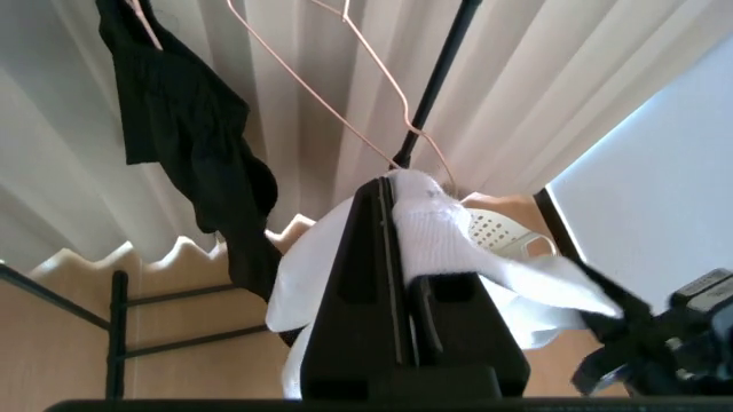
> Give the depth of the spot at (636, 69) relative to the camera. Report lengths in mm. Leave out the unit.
1037
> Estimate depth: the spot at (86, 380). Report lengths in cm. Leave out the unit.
111.5
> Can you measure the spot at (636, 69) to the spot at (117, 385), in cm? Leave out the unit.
176.6
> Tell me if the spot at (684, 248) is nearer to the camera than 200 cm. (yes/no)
Yes.
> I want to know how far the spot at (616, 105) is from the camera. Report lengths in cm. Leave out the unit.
118.3
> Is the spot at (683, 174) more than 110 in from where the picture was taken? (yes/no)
No.
